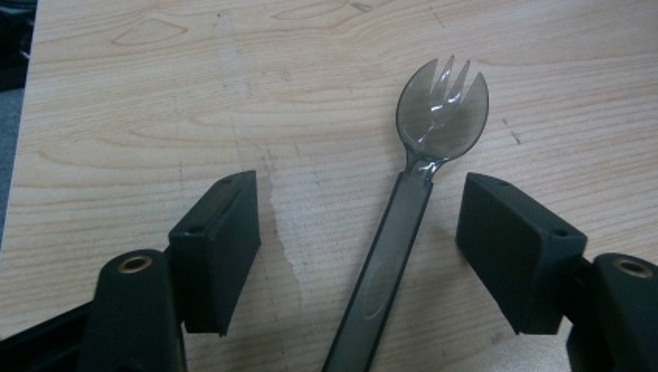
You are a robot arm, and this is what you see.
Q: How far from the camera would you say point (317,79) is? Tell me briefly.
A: Maybe 0.135 m.
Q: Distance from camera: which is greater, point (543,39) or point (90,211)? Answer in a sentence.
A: My answer is point (543,39).
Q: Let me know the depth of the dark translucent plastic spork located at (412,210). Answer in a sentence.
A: Its depth is about 0.104 m.
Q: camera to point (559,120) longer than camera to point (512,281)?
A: Yes.
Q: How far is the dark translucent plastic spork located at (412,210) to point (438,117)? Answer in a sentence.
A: My estimate is 0.036 m.
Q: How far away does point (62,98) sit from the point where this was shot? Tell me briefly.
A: 0.130 m, roughly.
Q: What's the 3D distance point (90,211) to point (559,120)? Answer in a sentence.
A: They're about 0.169 m apart.
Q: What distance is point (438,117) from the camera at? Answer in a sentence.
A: Point (438,117) sits about 0.117 m away.
